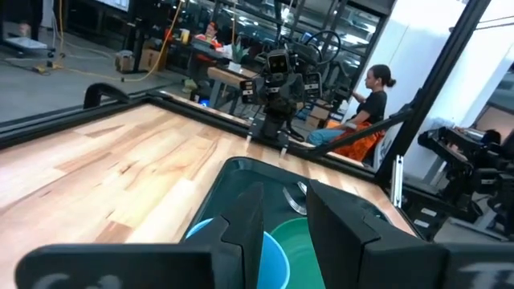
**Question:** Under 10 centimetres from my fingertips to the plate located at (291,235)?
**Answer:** Nope.

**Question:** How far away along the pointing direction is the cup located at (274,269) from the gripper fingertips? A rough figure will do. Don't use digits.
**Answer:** Five centimetres.

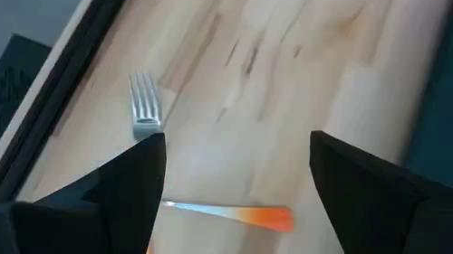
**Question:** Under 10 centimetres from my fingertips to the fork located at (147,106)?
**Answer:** Nope.

